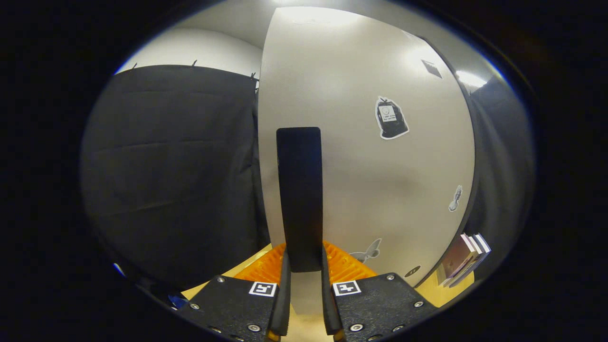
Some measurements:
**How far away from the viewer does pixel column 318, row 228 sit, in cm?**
Its depth is about 12.7 centimeters.

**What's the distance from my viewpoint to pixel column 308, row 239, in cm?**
Around 12.7 centimeters.

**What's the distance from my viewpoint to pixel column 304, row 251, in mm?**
Depth: 127 millimeters.

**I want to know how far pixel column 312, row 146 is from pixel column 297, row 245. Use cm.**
That's roughly 10.3 centimeters.

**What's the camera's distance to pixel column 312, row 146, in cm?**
It's about 11.9 centimeters away.

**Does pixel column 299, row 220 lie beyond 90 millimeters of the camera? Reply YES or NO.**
YES

